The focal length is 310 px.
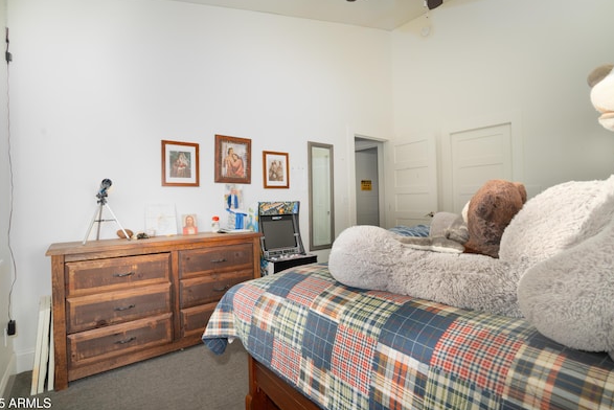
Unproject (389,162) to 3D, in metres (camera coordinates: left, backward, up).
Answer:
(-1.21, -4.53, 0.62)

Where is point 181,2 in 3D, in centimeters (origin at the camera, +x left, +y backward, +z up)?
(115, -284, 186)

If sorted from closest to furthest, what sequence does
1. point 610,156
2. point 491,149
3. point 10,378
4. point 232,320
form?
1. point 232,320
2. point 10,378
3. point 610,156
4. point 491,149

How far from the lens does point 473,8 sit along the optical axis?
3.61 m

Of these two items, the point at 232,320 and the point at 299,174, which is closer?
the point at 232,320

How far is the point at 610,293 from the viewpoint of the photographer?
514 mm

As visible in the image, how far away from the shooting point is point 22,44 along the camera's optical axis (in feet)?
7.24

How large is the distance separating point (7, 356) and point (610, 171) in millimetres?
4787

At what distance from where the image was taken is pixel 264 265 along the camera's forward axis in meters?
2.97

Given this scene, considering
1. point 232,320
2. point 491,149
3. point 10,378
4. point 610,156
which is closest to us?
point 232,320

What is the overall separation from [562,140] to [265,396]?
3.49m

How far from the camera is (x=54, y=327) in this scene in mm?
1879

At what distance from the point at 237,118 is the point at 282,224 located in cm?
117

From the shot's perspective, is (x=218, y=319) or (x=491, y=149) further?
(x=491, y=149)

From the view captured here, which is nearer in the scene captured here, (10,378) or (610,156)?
(10,378)

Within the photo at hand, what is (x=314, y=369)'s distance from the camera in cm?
98

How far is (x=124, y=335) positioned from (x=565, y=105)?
427 cm

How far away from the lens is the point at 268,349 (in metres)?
1.16

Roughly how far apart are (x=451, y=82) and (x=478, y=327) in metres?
3.92

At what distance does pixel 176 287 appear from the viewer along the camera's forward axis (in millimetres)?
2299

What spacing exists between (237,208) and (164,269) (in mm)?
982

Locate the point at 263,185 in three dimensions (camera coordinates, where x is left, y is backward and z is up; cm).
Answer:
(46, -329, 21)

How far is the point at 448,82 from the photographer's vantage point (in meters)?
3.91
